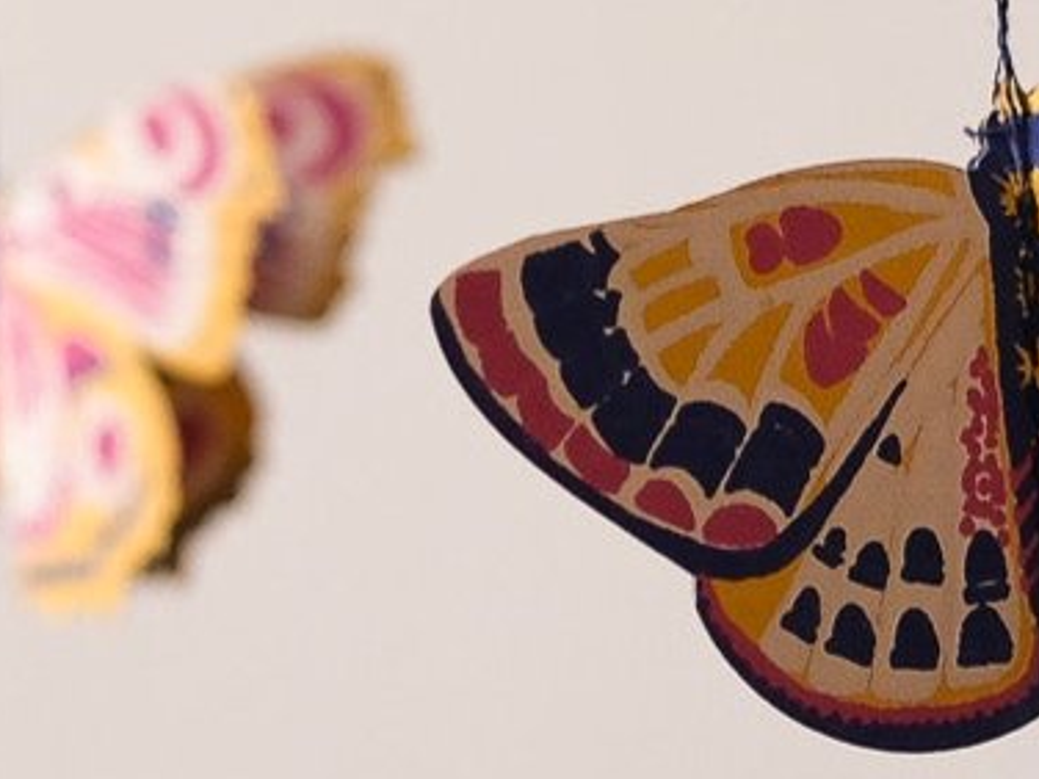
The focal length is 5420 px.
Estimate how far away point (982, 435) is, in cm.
51.7
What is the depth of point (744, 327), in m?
0.510
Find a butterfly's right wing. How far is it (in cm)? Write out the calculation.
Pixel: (722, 352)
Endpoints: (484, 415), (985, 280)
Size in pixels = sqrt((985 - 484)^2 + (415 - 280)^2) = 519 px
Real size ≈ 4.9 cm
Depth = focal length * real size / size in pixels = 5420 * 4.9 / 519 = 51.2 cm
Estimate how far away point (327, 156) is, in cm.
72.9
